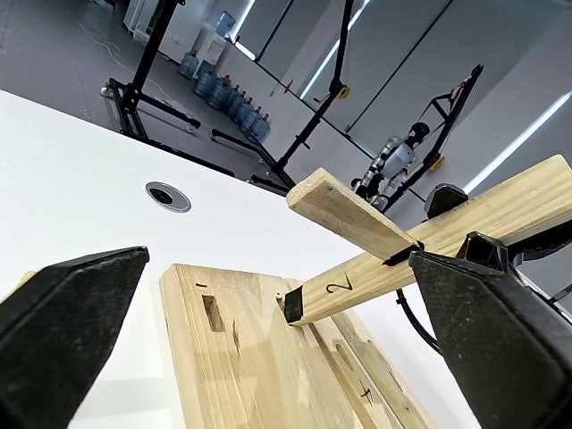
Is the spot at pixel x=328, y=335 further away from the camera than the board @ x=242, y=358? (Y/N)

Y

How far does the spot at pixel x=210, y=181 sit from the spot at pixel x=23, y=155? In cm, please. Leave out the unit.

23.8

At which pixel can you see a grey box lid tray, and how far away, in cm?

Not in view

